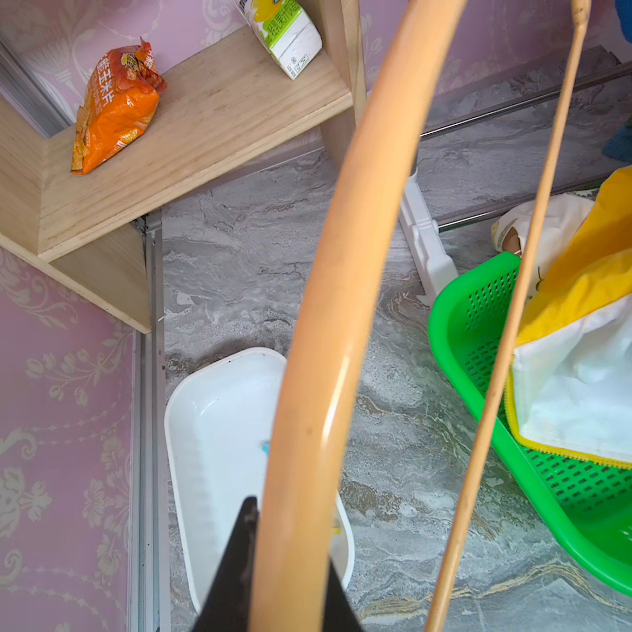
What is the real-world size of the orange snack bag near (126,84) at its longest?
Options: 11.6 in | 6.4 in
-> 6.4 in
